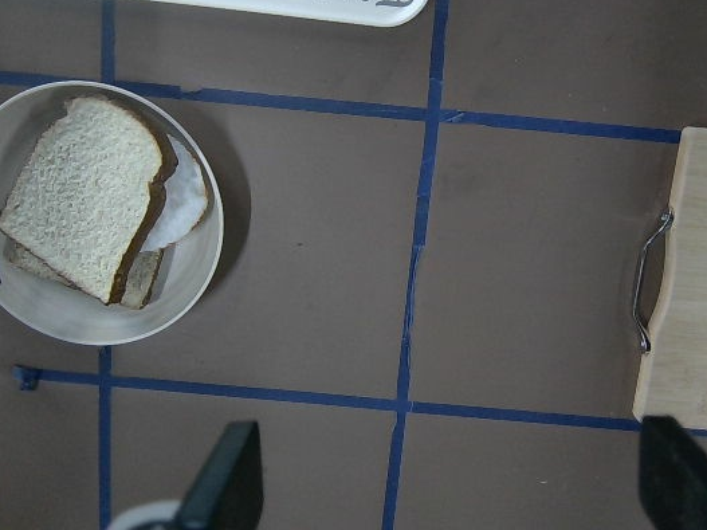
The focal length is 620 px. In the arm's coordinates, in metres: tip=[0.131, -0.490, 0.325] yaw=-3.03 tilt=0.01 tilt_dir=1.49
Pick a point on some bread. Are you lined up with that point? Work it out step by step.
Bread: pixel (85, 201)
Spot straight below the gripper: (417, 230)
Error right in the image ~ -0.234 m
Error up in the image ~ 0.032 m
Image right, in the arm's axes = (cos(yaw), sin(yaw)) = (cos(-3.03), sin(-3.03)) = (-0.994, -0.111)
Image up, in the arm's axes = (-sin(yaw), cos(yaw)) = (0.111, -0.994)
Move = error right * image right + error up * image up = -0.234 * (-0.994, -0.111) + 0.032 * (0.111, -0.994) = (0.236, -0.006) m
Goal = tip + move = (0.131, -0.490) + (0.236, -0.006) = (0.367, -0.496) m
Length of the move = sqrt(0.236**2 + (-0.006)**2) = 0.236 m
Lined up (within 0.02 m)? 0.236 >= 0.02, so no
